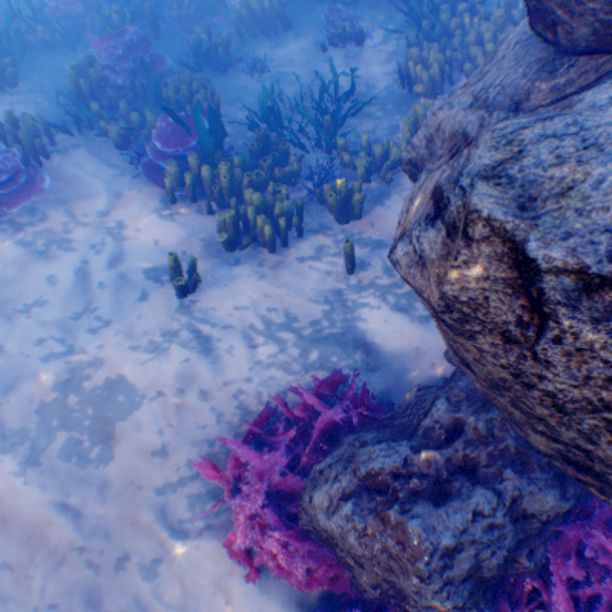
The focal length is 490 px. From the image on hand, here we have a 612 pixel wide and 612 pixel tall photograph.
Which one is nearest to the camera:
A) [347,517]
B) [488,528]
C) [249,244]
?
[488,528]

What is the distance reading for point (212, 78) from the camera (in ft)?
34.0

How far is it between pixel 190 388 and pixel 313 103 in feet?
19.3

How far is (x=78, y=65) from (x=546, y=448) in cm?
1019

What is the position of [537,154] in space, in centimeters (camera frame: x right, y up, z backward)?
(140, 91, -286)

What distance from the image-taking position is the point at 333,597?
4.44 meters

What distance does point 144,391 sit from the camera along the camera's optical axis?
19.1ft

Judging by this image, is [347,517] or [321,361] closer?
[347,517]

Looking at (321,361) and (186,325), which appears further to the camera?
(186,325)

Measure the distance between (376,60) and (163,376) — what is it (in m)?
7.34

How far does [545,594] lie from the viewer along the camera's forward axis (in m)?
3.71

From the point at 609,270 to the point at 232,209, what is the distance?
5.91 meters

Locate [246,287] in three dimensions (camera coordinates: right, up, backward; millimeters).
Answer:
(-771, 232, -6801)

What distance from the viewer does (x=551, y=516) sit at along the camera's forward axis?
3456mm

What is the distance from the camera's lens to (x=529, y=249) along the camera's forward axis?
2.53 m

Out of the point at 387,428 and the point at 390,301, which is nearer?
the point at 387,428

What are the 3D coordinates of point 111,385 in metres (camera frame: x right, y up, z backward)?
(-2.19, -0.93, -5.90)

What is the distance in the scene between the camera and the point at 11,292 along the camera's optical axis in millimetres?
6898

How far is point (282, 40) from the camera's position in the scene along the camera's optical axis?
10908 millimetres

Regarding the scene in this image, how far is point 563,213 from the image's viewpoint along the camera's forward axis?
2535 mm

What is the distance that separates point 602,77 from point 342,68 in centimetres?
712

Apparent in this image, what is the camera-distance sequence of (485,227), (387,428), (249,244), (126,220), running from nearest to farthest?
1. (485,227)
2. (387,428)
3. (249,244)
4. (126,220)

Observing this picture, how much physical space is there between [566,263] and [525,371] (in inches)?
29.4
